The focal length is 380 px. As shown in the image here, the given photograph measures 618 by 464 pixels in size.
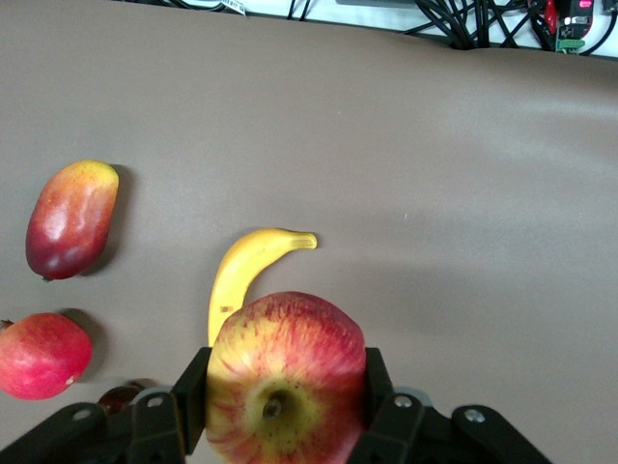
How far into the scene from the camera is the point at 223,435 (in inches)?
5.20

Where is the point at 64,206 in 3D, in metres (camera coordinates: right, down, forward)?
(-0.224, -0.027, 0.335)

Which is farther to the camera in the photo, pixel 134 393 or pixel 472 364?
pixel 472 364

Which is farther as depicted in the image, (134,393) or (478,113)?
(478,113)

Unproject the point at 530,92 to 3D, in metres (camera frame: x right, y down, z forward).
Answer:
(0.235, -0.155, 0.399)

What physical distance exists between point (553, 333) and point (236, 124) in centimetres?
41.5

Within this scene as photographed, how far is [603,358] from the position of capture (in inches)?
16.32

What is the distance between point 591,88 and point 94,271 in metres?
0.567

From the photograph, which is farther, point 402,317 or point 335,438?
point 402,317

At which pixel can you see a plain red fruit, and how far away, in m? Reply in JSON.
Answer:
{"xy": [41, 355], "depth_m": 0.330}

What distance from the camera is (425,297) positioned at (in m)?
0.405

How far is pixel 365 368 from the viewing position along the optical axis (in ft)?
0.455

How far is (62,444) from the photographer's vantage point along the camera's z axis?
0.306ft

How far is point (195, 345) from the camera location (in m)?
0.399

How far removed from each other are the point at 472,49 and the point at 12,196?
0.508 m

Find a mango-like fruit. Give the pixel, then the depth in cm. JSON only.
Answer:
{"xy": [70, 218], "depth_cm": 33.7}

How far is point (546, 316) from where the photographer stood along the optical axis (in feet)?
1.347

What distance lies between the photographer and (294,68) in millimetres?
390

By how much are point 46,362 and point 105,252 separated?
0.373 feet

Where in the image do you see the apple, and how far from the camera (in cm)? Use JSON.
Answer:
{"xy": [286, 377], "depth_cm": 13.3}
